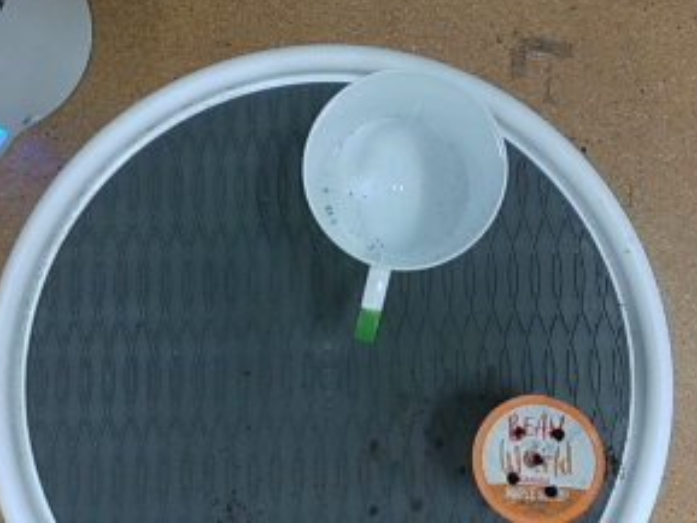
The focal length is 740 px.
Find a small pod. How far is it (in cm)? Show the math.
Location: (541, 451)
Endpoints: (473, 459), (604, 459)
Size in the image = 604 - 473 = 131 px
Physical size ≈ 5.0 cm
Distance from the camera = focal length * physical size / size in the image = 740 * 5.0 / 131 = 28.2 cm
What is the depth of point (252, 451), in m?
0.33
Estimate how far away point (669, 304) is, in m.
0.51
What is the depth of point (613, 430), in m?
0.33
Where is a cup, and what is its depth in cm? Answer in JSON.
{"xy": [406, 174], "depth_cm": 32.9}
